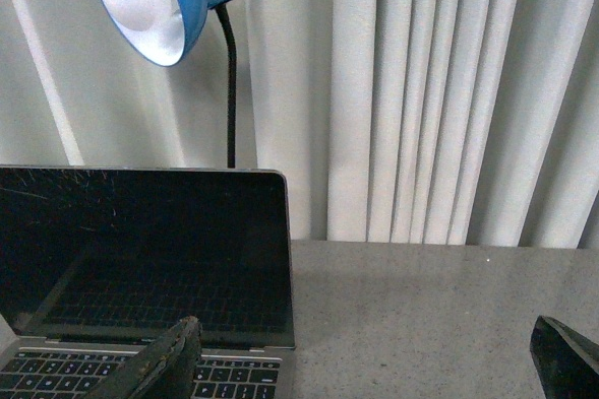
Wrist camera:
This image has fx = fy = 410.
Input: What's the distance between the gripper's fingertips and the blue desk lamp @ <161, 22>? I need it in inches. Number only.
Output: 14.9
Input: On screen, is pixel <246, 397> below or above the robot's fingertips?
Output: below
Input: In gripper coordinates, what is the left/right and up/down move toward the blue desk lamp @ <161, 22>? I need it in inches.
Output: 6.3 to the left and 2.2 up
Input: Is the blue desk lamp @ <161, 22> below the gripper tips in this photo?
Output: no
